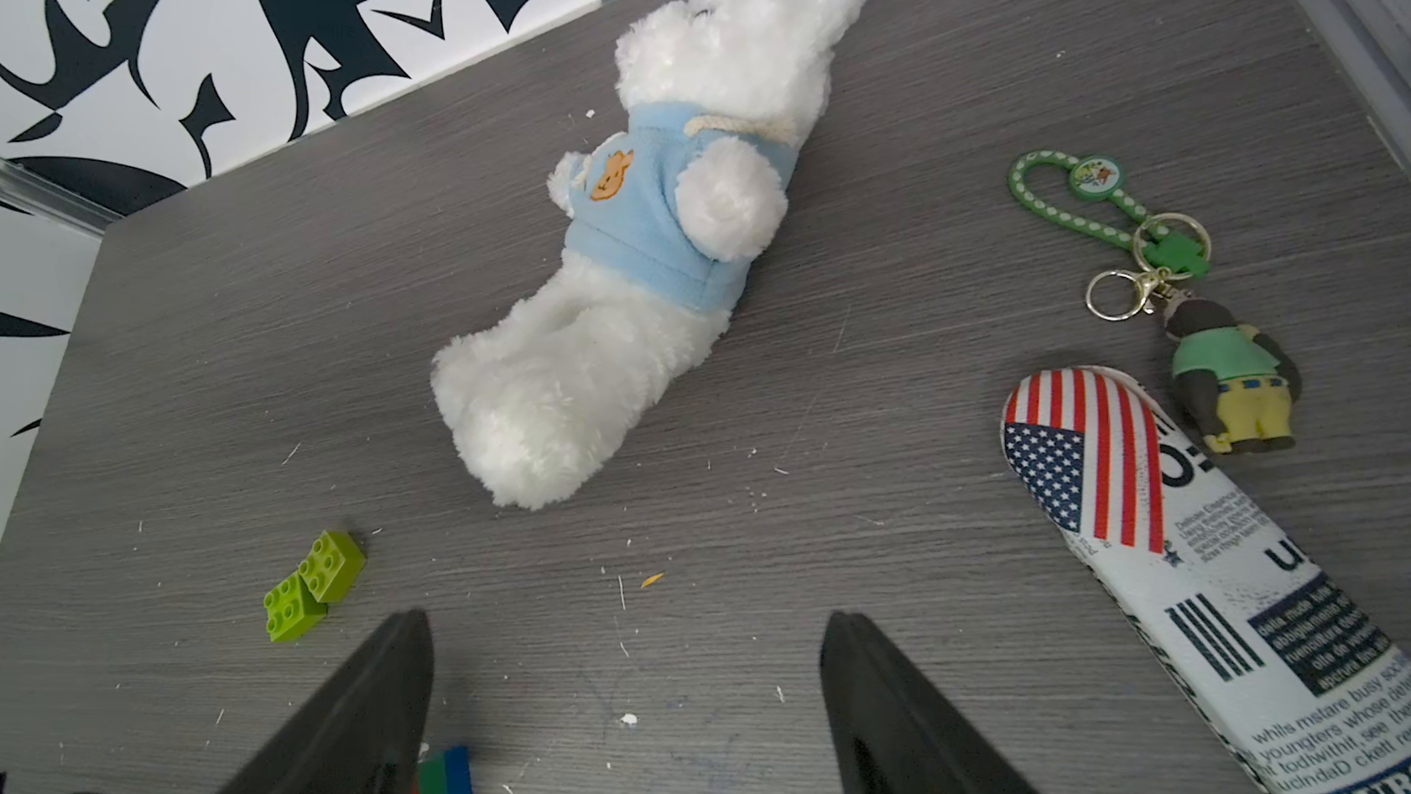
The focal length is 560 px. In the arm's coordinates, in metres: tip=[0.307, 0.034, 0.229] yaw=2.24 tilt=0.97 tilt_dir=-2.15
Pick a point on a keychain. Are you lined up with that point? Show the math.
Keychain: at (1152, 281)
Spot straight below the gripper: (829, 613)
Error right in the picture ≈ 0.164 m
Error up in the picture ≈ 0.133 m
Picture right, in the arm's axes = (cos(yaw), sin(yaw)) = (cos(2.24), sin(2.24)) = (-0.620, 0.784)
Picture up, in the arm's axes = (-sin(yaw), cos(yaw)) = (-0.784, -0.620)
Move = error right * picture right + error up * picture up = 0.164 * (-0.620, 0.784) + 0.133 * (-0.784, -0.620) = (-0.206, 0.046) m
New position = tip + move = (0.307, 0.034) + (-0.206, 0.046) = (0.101, 0.080) m
Distance to move = sqrt((-0.206)^2 + 0.046^2) = 0.211 m
Lined up (within 0.02 m)? 0.211 >= 0.02, so no
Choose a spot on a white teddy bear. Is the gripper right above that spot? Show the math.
White teddy bear: at (646, 245)
Spot straight below the gripper: (829, 613)
Error right in the picture ≈ -0.055 m
Error up in the picture ≈ 0.156 m
Picture right, in the arm's axes = (cos(yaw), sin(yaw)) = (cos(2.24), sin(2.24)) = (-0.620, 0.784)
Picture up, in the arm's axes = (-sin(yaw), cos(yaw)) = (-0.784, -0.620)
Move = error right * picture right + error up * picture up = -0.055 * (-0.620, 0.784) + 0.156 * (-0.784, -0.620) = (-0.088, -0.140) m
New position = tip + move = (0.307, 0.034) + (-0.088, -0.140) = (0.219, -0.106) m
Distance to move = sqrt((-0.088)^2 + (-0.140)^2) = 0.165 m
Lined up (within 0.02 m)? 0.165 >= 0.02, so no
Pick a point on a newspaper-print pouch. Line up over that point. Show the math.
Newspaper-print pouch: at (1220, 596)
Spot straight below the gripper: (829, 613)
Error right in the picture ≈ 0.139 m
Error up in the picture ≈ 0.007 m
Picture right, in the arm's axes = (cos(yaw), sin(yaw)) = (cos(2.24), sin(2.24)) = (-0.620, 0.784)
Picture up, in the arm's axes = (-sin(yaw), cos(yaw)) = (-0.784, -0.620)
Move = error right * picture right + error up * picture up = 0.139 * (-0.620, 0.784) + 0.007 * (-0.784, -0.620) = (-0.092, 0.105) m
New position = tip + move = (0.307, 0.034) + (-0.092, 0.105) = (0.215, 0.139) m
Distance to move = sqrt((-0.092)^2 + 0.105^2) = 0.140 m
Lined up before moving (within 0.02 m)? 0.140 >= 0.02, so no
